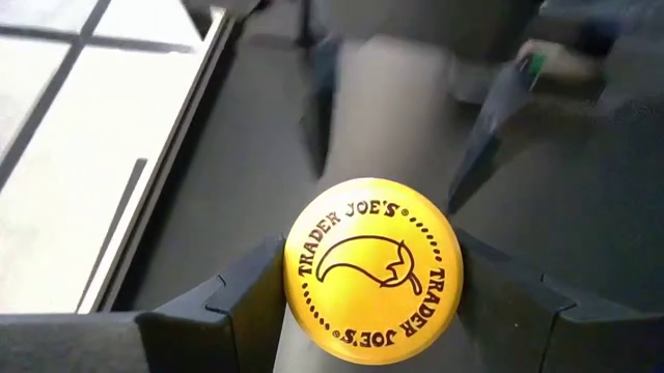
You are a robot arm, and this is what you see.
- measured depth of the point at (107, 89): 1.451 m
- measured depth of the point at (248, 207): 0.354 m
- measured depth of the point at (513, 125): 0.136 m
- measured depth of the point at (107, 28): 1.599 m
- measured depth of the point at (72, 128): 1.384 m
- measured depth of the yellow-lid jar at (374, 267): 0.085 m
